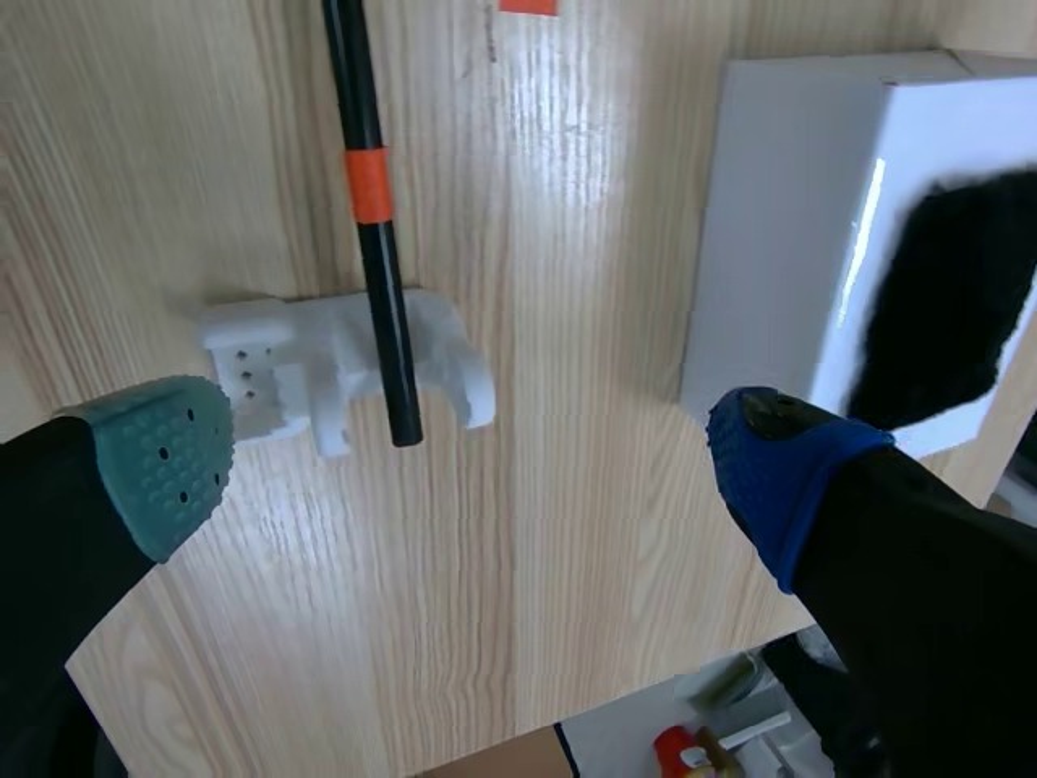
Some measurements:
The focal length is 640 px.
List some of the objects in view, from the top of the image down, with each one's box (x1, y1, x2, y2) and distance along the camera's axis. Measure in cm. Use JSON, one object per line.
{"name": "black rod", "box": [322, 0, 423, 447], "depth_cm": 20.9}
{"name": "white box", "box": [681, 52, 1037, 457], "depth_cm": 19.7}
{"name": "white plastic holder", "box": [201, 289, 496, 457], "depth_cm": 20.0}

